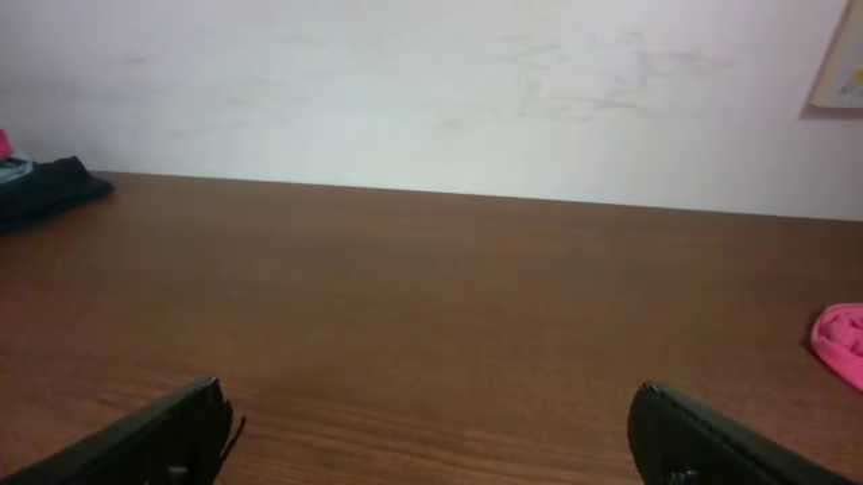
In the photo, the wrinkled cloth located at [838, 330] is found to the right of the gripper.
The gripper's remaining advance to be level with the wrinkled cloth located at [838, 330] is 221 mm.
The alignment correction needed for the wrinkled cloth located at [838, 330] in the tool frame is 332 mm right and 141 mm down.
